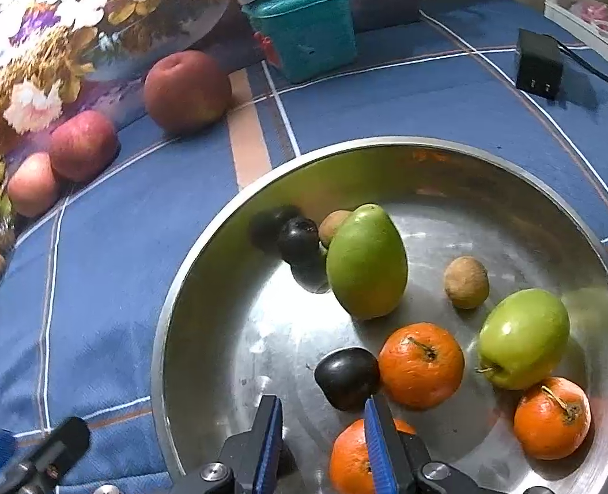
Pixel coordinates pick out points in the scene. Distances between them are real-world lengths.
Prompt: Pixel (153, 260) from pixel (343, 104), distance? Answer in a sentence.
Response: I get 18.6 cm.

Prompt: Range to pixel (354, 410)? Tell me briefly.
Response: Approximately 15.3 cm.

Prompt: Now find how far pixel (354, 410) is from pixel (550, 439). Answer in a sentence.
Response: That's roughly 9.3 cm.

Prompt: Between pixel (550, 439) and pixel (230, 312), which is nearer the lens? Tell me briefly.
Response: Pixel (550, 439), it seems.

Prompt: camera to pixel (153, 260) distance pls
Answer in a sentence.
Response: I'd say 23.2 cm.

Prompt: Tell me the distance from the camera to pixel (343, 104). Tell me briefly.
Response: Approximately 26.9 cm.

Prompt: is pixel (370, 220) nearer to camera compared to pixel (238, 122)
Response: yes

Prompt: How far would I have to move to get from pixel (230, 312) to pixel (370, 220) in a straight line? Answer in a sentence.
Response: They're about 9.3 cm apart.

